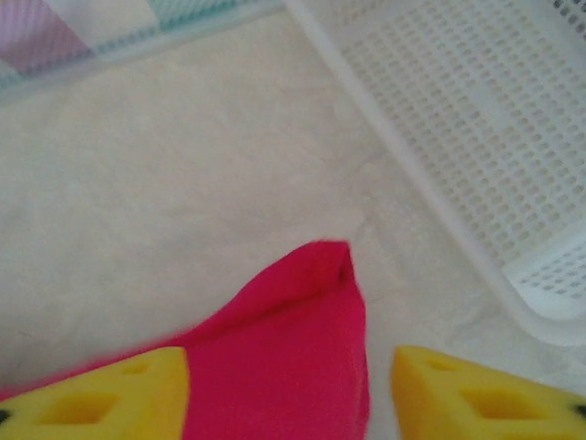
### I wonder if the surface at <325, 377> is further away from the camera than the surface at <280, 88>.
No.

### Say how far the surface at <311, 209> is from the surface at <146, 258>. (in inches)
6.5 inches.

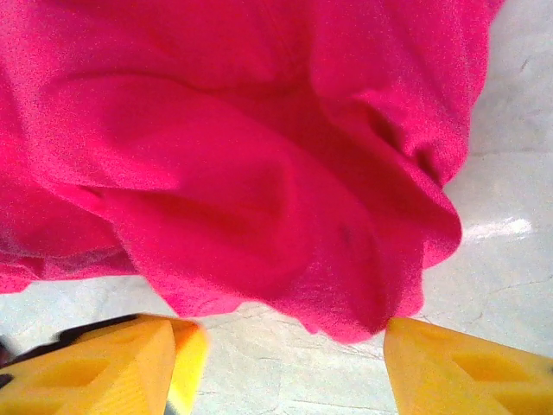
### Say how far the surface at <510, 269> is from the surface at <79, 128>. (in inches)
6.7 inches.

